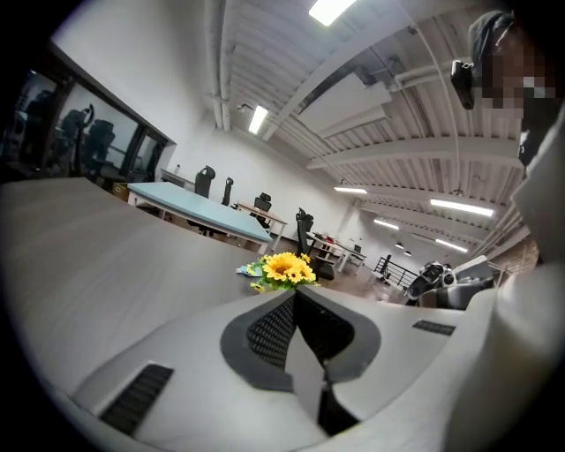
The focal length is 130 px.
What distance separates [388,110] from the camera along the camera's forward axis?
3.953 ft

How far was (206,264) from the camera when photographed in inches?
15.17

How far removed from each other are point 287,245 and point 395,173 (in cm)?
359.3

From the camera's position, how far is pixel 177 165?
214.6 centimetres

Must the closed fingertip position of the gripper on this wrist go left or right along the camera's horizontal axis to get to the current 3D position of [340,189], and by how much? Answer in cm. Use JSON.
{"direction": "right", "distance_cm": 141.9}

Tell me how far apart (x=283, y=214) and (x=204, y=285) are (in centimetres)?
423.2

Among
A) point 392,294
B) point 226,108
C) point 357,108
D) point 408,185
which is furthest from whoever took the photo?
point 392,294

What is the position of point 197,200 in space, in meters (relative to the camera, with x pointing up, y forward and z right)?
(0.183, 1.100, -0.931)

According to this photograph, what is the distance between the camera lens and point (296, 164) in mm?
4225

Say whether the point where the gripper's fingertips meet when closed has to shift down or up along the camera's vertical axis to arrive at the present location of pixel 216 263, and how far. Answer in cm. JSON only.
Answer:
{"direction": "down", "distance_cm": 10.4}

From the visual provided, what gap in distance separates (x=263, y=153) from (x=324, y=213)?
310.8 centimetres

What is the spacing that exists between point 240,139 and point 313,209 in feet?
11.13

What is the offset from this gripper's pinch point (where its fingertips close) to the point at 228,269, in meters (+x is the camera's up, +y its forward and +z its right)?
(-0.124, 0.318, -0.244)

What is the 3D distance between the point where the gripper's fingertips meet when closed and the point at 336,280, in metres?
3.34

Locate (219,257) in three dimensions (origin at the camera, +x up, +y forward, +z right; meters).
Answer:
(-0.147, 0.470, -0.295)

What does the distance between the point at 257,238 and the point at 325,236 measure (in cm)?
216.9

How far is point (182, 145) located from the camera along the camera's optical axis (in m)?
2.36

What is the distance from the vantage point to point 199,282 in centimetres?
29.5

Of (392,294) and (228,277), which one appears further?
(392,294)

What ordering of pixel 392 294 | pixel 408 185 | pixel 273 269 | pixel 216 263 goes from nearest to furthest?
pixel 273 269
pixel 216 263
pixel 408 185
pixel 392 294

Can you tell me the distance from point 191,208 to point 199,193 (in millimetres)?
888

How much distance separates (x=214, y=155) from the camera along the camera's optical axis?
314.6 centimetres

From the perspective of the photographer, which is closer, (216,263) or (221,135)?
(216,263)

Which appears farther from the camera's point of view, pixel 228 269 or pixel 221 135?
pixel 221 135

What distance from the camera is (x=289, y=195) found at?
4.42 m

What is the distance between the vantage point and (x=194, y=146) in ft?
9.26

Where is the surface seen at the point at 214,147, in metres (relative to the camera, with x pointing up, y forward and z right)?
(2.002, 3.101, -2.209)
